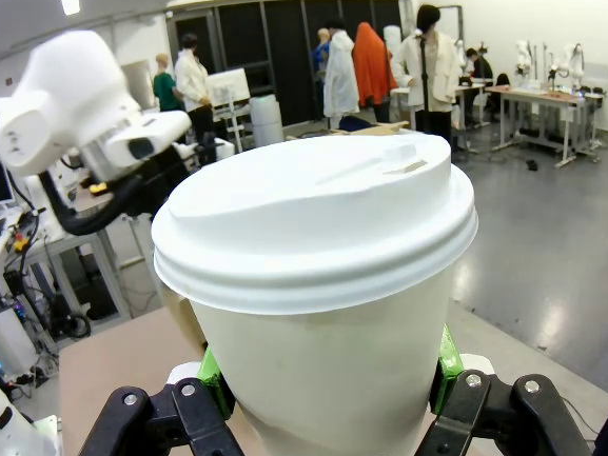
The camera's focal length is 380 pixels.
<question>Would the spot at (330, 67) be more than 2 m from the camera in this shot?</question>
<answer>Yes</answer>
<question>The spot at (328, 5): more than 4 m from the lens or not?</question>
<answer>Yes</answer>
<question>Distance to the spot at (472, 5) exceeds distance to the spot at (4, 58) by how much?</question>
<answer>Approximately 1.55 m</answer>
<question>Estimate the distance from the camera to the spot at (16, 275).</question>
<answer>Approximately 1.68 m</answer>
